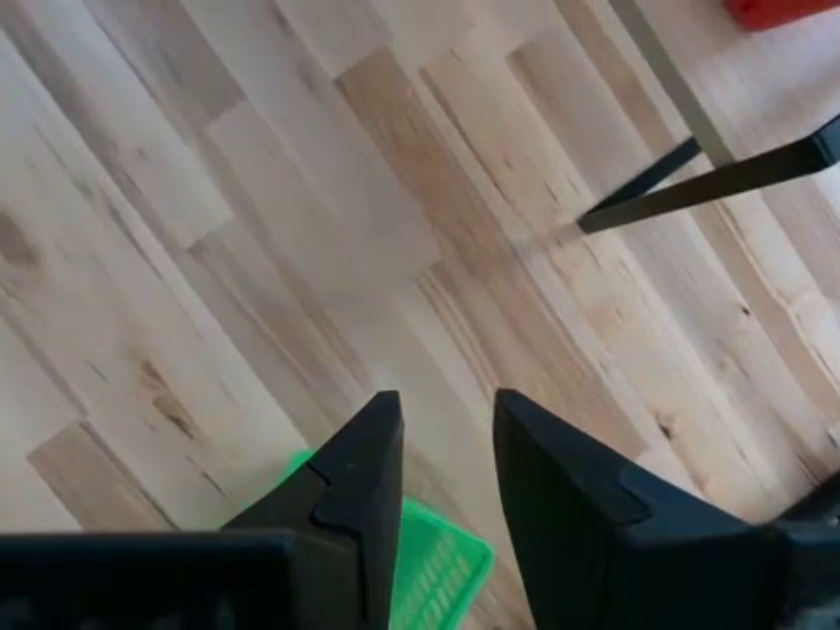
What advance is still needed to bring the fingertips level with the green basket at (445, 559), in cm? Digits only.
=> 16.1
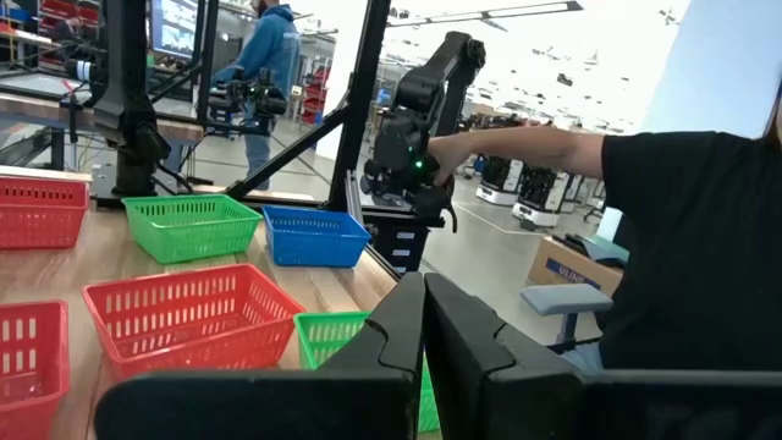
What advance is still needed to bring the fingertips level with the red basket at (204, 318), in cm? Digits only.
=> 25.4
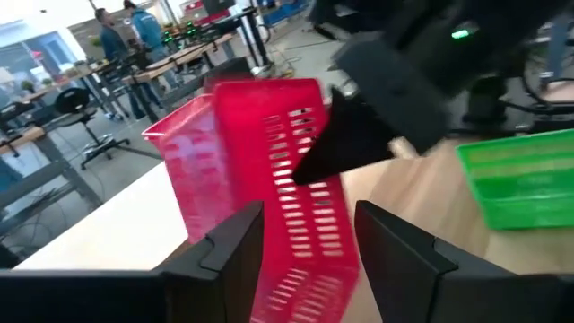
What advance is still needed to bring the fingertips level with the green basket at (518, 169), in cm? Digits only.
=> 25.9
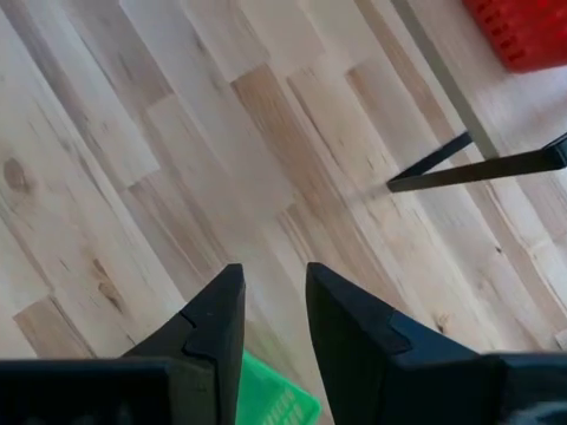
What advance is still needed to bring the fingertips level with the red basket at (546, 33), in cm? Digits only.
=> 7.9
